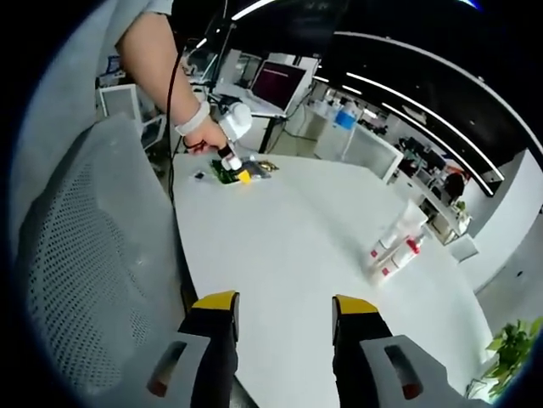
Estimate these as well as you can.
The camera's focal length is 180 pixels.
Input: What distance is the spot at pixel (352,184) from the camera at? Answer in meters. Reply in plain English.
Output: The range from the camera to the spot at pixel (352,184) is 0.742 m.
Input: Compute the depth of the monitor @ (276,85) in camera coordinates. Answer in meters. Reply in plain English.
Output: The estimated depth of the monitor @ (276,85) from the camera is 0.685 m.
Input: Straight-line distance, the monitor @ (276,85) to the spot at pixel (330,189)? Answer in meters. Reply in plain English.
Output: The actual distance between the monitor @ (276,85) and the spot at pixel (330,189) is close to 0.557 m.
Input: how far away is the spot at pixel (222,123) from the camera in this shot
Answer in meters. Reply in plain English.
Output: Looking through the camera, the spot at pixel (222,123) is about 0.318 m away.
